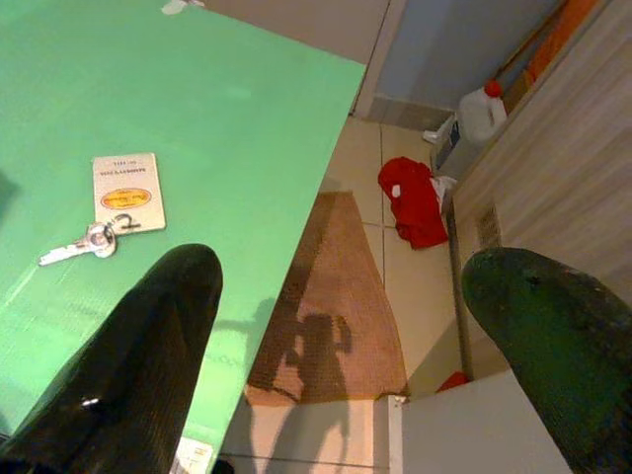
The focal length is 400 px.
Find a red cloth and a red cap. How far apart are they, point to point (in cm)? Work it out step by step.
Red cloth: at (416, 207), depth ≈ 96.9 cm
Red cap: at (492, 88), depth ≈ 89.9 cm
Gap across the image ≈ 30.8 cm
Depth gap = 96.9 - 89.9 = 7.0 cm
Straight-line distance = √(gap across the image² + depth gap²) = √(30.8² + 7.0²) = 31.6 cm
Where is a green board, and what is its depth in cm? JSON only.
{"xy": [238, 108], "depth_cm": 40.3}
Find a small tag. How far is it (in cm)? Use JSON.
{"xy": [125, 180], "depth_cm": 33.1}
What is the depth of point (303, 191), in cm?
36.1
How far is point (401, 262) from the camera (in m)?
0.946
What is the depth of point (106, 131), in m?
0.356
